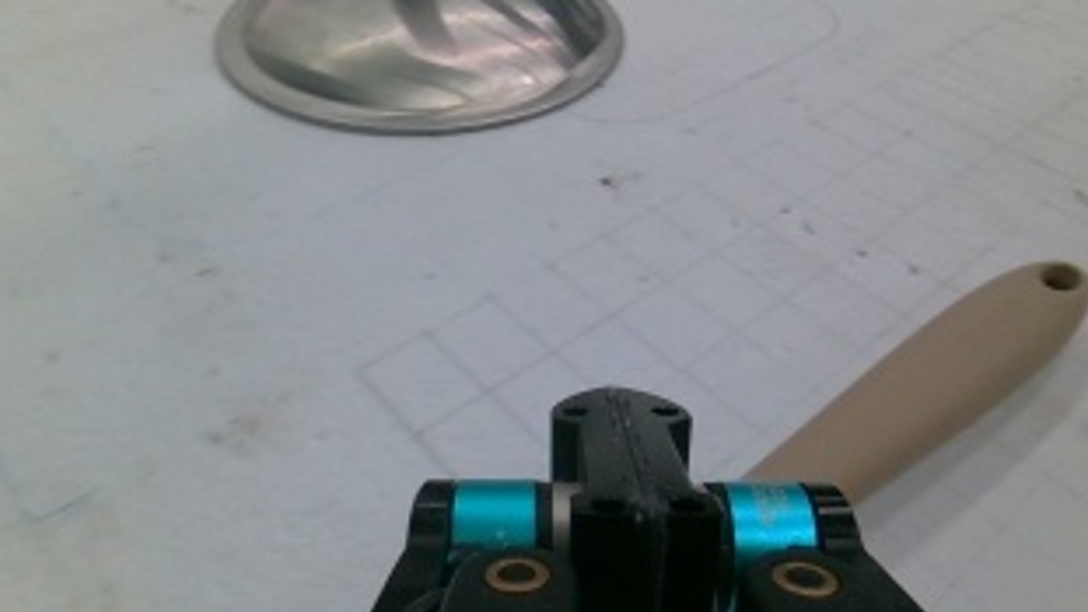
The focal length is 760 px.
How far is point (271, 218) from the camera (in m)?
0.208
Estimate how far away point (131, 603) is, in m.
0.137
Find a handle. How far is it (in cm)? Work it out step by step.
Position in the image: (974, 354)
Edges: (897, 350), (958, 431)
Apparent size = sqrt((958 - 897)**2 + (431 - 350)**2) = 101 px
Physical size ~ 2.2 cm
Depth = focal length * physical size / apparent size = 760 * 2.2 / 101 = 16.6 cm
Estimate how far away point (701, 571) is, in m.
0.073
